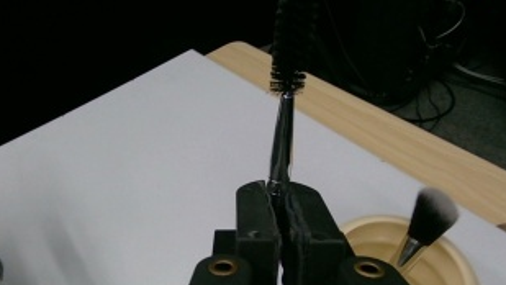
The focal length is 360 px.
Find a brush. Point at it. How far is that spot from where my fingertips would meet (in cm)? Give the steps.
Where the fingertips would meet: at (266, 204), depth ≈ 11.2 cm
Brush: at (434, 212), depth ≈ 21.5 cm
Ahead = object depth - fingertip depth = 21.5 - 11.2 = 10.3 cm
Right of the fingertips ≈ 11.0 cm
Down from the fingertips ≈ 1.1 cm
Total distance = √(ahead² + right² + down²) = √(10.3² + 11.0² + 1.1²) = 15.1 cm
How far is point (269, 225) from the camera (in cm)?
8.1
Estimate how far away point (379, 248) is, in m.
0.26
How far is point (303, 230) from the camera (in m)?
0.08
